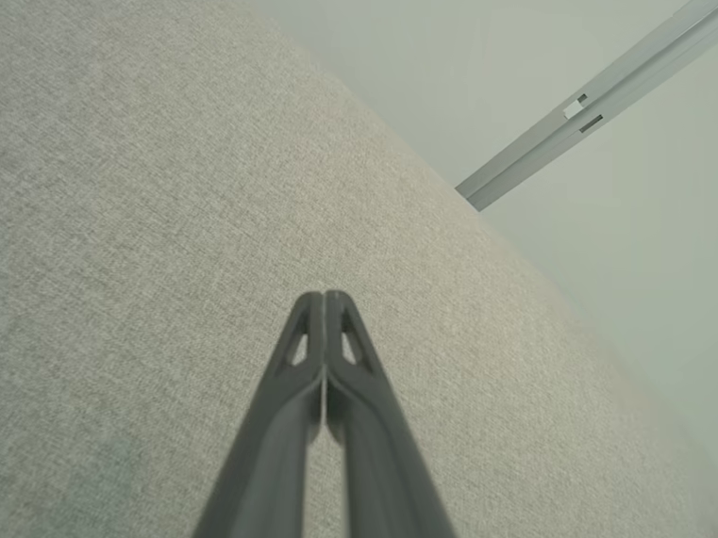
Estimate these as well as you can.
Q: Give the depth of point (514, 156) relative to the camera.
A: 757 mm
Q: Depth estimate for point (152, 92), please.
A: 209 mm
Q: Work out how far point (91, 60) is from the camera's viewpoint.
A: 193 mm
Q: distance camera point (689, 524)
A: 397 mm
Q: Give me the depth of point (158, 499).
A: 127 mm
